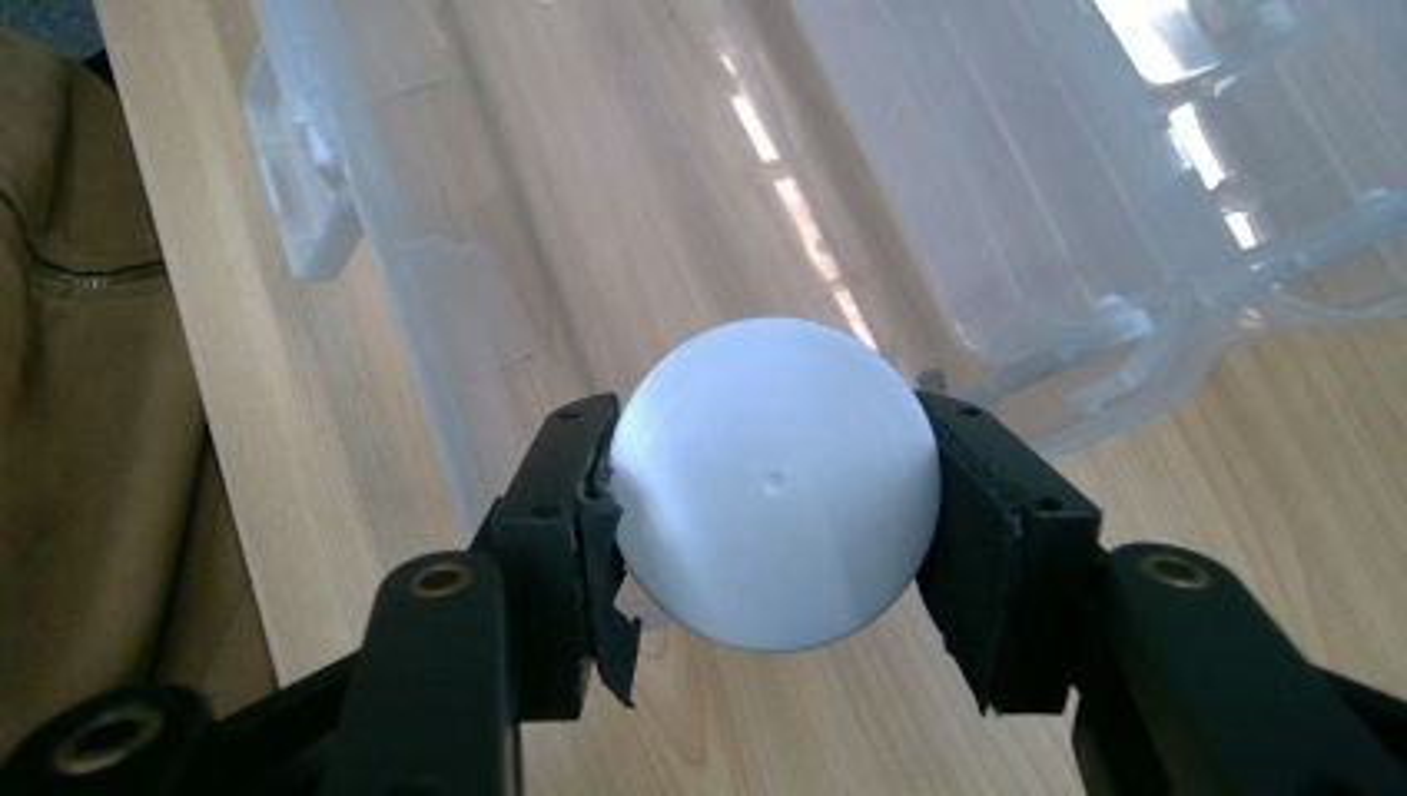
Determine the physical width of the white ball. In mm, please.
40 millimetres
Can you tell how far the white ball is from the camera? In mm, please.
87 millimetres
